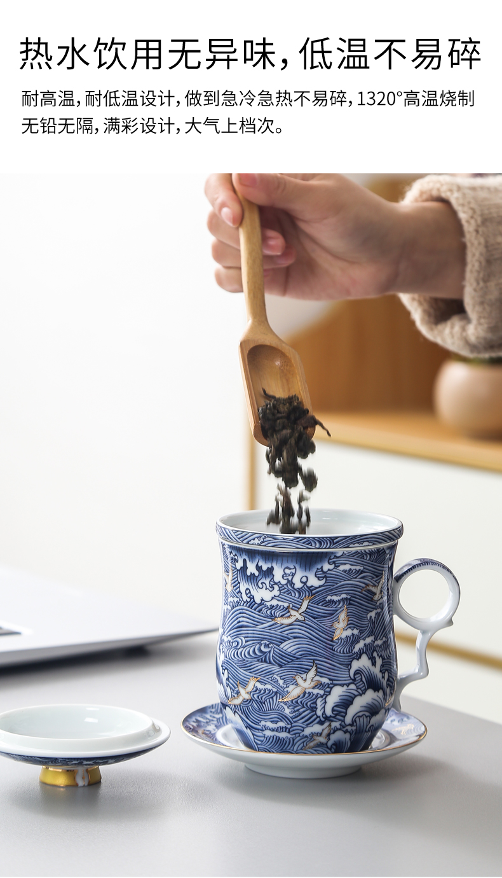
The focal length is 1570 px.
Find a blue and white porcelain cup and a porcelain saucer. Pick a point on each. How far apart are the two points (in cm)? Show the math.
Blue and white porcelain cup: pixel (316, 628), depth ≈ 74.5 cm
Porcelain saucer: pixel (301, 764), depth ≈ 74.0 cm
Offset across the image ≈ 6.3 cm
Depth offset = 74.5 - 74.0 = 0.5 cm
Total distance = √(offset across the image² + depth offset²) = √(6.3² + 0.5²) = 6.3 cm
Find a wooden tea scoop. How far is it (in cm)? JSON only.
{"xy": [260, 336], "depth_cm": 91.9}
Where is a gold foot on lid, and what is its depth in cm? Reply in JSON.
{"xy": [70, 776], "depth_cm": 73.0}
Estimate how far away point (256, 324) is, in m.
0.93
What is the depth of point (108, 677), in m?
0.89
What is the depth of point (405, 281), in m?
1.27
